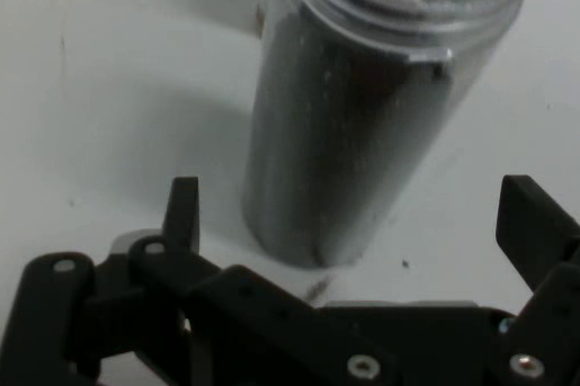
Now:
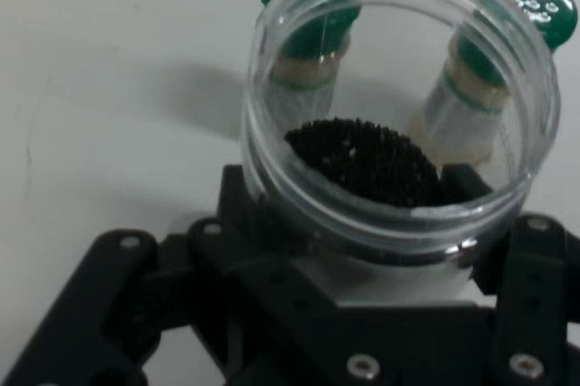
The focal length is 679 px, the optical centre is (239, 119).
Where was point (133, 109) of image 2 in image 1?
[155, 6]
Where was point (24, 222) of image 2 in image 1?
[59, 100]
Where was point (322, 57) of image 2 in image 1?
out of view
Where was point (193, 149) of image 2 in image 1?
[209, 41]
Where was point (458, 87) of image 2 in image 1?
out of view
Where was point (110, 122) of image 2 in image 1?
[135, 17]
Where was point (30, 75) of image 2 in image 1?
out of view
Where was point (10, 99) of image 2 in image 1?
out of view
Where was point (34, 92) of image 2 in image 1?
out of view
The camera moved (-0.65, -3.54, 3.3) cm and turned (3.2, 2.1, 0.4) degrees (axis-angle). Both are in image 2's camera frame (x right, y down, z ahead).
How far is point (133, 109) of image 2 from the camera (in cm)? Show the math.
Same point in image 1: (155, 6)
Lens distortion: small
Without the rotation = (155, 6) rotated by (-3.2, -2.1, -0.4) degrees = (130, 45)
Shift in y = 45 − 109 = -64 px
Pixels from centre = 45 − 119 = -74 px
Depth = (focal length × move down − pixels from centre × move ahead) ÷ shift = (679 × (-3.54) − (-74) × 3.3) ÷ (-64) = (-2403.66 − (-244.2)) ÷ (-64) = -2159.46 ÷ (-64) = 33.7 cm
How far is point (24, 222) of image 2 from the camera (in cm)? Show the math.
Same point in image 1: (59, 100)
Lens distortion: small
Without the rotation = (59, 100) rotated by (-3.2, -2.1, -0.4) degrees = (32, 139)
Shift in y = 139 − 222 = -83 px
Pixels from centre = 139 − 119 = 20 px
Depth = (focal length × move down − pixels from centre × move ahead) ÷ shift = (679 × (-3.54) − 20 × 3.3) ÷ (-83) = (-2403.66 − 66) ÷ (-83) = -2469.66 ÷ (-83) = 29.8 cm
